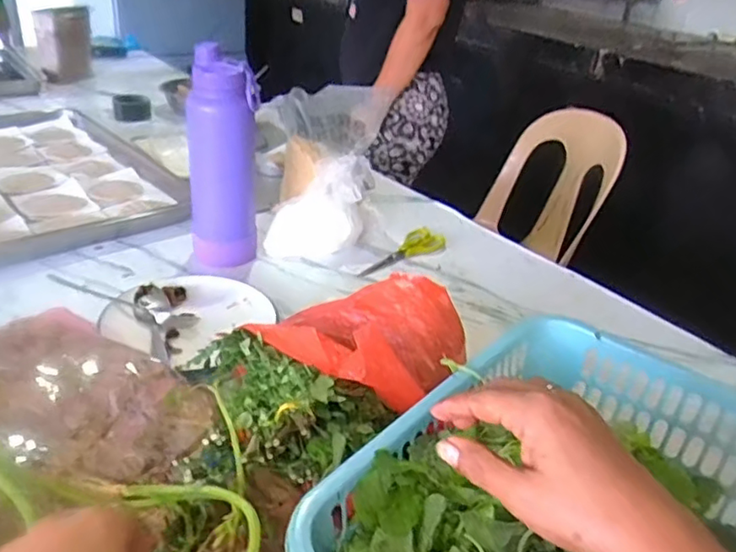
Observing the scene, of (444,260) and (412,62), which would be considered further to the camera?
(412,62)

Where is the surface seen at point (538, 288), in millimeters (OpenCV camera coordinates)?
(282, 20, 1036)

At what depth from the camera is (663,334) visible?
0.877 meters

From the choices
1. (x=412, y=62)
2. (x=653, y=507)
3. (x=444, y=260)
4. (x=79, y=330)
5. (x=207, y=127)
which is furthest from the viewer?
(x=412, y=62)

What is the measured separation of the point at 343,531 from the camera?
0.423 metres

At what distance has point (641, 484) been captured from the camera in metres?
0.311

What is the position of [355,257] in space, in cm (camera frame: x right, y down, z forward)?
(-2.0, -3.1, 100.9)

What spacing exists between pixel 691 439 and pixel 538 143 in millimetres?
1288

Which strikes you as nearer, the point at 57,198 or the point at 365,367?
the point at 365,367

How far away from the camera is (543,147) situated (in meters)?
1.715

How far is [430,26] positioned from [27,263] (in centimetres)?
93.9

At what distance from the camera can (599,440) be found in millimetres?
329

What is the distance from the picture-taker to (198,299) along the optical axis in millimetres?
823

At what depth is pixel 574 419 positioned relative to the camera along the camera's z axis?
13.04 inches

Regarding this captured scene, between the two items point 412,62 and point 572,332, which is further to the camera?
point 412,62

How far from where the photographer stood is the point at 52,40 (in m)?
1.770

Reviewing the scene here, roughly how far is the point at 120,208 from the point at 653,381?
0.866 meters

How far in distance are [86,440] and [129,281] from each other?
39.1cm

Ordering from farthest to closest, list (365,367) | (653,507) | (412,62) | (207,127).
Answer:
(412,62) > (207,127) > (365,367) > (653,507)

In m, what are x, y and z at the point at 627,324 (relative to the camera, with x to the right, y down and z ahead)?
(0.383, 0.072, 0.922)

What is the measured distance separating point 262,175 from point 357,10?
0.514 meters

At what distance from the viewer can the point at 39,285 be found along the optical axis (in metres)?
0.846

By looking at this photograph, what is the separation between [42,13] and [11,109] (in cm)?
35.4
